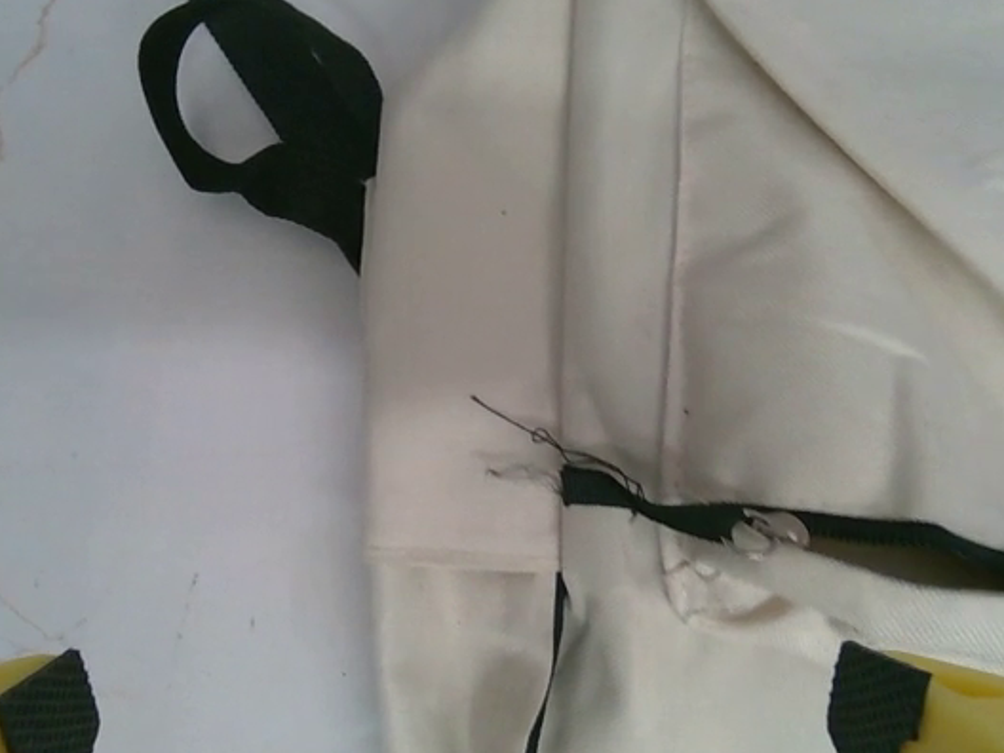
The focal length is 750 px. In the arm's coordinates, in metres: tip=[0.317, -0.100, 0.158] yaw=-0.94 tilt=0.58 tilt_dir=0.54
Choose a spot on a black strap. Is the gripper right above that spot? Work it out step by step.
Black strap: pixel (312, 82)
Going straight down, the gripper lands at: (434, 596)
Gap right in the image: about -0.036 m
Gap up in the image: about 0.158 m
Image right, in the arm's axes = (cos(yaw), sin(yaw)) = (cos(-0.94), sin(-0.94)) = (0.590, -0.808)
Image up, in the arm's axes = (-sin(yaw), cos(yaw)) = (0.808, 0.590)
Move = gap right * image right + gap up * image up = -0.036 * (0.590, -0.808) + 0.158 * (0.808, 0.590) = (0.106, 0.122) m
Goal = tip + move = (0.317, -0.100) + (0.106, 0.122) = (0.423, 0.022) m
Length of the move = sqrt(0.106^2 + 0.122^2) = 0.162 m
Lined up (within 0.02 m)? 0.162 >= 0.02, so no
